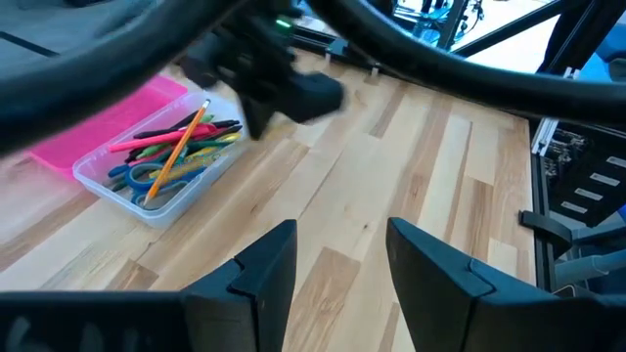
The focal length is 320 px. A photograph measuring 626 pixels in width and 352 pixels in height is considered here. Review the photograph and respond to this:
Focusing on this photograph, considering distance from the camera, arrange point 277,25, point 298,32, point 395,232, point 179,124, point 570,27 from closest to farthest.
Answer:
point 395,232 → point 277,25 → point 179,124 → point 570,27 → point 298,32

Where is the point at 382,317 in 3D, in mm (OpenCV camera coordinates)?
(67, 137, 314)

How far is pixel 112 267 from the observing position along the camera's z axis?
320 mm

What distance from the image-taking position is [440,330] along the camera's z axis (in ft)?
0.230

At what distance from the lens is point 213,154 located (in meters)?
0.428

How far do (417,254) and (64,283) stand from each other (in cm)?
36.1

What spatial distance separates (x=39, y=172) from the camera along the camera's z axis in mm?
395

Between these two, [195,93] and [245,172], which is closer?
[245,172]

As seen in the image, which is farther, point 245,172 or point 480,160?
point 480,160

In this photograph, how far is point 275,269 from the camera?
72 millimetres

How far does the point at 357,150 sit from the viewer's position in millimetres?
488

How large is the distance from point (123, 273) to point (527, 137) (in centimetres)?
64.7

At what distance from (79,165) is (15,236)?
9.4 centimetres

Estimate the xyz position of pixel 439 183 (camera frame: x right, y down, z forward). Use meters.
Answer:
(0.179, 0.006, 0.456)

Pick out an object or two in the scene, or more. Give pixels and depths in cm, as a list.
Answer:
- orange pencil (180, 148): 39.7 cm

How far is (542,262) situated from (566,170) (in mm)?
358

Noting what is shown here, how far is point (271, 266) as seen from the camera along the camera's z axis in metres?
0.070

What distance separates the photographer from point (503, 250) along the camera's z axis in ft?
1.260
